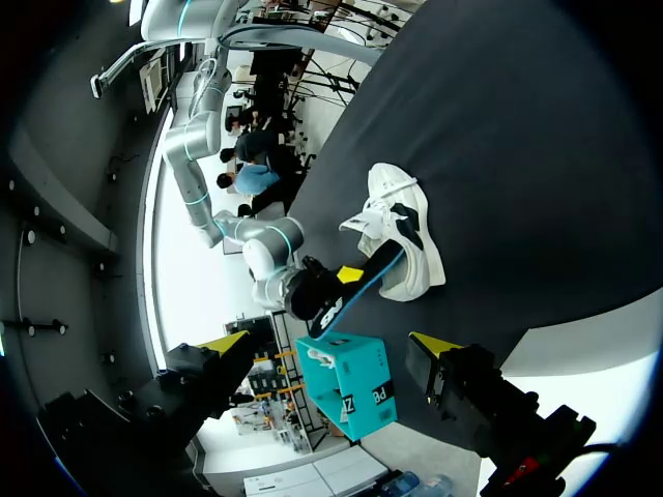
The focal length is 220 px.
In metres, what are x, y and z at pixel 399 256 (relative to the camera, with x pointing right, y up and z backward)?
(0.118, -0.004, -0.357)

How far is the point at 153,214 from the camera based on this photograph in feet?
9.012

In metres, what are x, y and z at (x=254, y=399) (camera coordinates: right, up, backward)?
(-0.918, -1.779, -2.134)

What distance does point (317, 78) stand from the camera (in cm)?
229.7

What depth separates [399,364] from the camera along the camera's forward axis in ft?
1.653

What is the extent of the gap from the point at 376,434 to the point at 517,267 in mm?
2876

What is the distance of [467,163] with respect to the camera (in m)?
0.286

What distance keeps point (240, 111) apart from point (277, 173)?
9.099 feet

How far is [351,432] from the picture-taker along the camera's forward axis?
0.448 metres

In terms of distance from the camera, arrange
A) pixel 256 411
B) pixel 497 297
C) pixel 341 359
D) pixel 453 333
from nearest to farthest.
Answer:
pixel 497 297
pixel 453 333
pixel 341 359
pixel 256 411

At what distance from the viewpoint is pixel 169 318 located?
256.6 centimetres

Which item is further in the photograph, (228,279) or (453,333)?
(228,279)

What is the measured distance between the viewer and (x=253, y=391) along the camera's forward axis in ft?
7.814

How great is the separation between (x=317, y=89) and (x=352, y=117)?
250.8 centimetres

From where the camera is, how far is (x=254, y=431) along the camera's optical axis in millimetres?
2546

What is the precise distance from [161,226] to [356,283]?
3742mm

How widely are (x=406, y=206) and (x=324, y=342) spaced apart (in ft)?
1.681

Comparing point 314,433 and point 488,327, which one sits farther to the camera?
point 314,433

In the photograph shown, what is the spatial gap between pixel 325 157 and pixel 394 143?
0.362m

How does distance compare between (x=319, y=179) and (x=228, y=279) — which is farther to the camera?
(x=228, y=279)

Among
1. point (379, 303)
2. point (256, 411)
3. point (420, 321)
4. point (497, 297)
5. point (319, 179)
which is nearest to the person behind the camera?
point (497, 297)

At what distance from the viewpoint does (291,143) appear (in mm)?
3277

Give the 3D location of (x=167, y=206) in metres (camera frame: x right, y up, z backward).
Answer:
(-2.731, 0.796, -2.889)
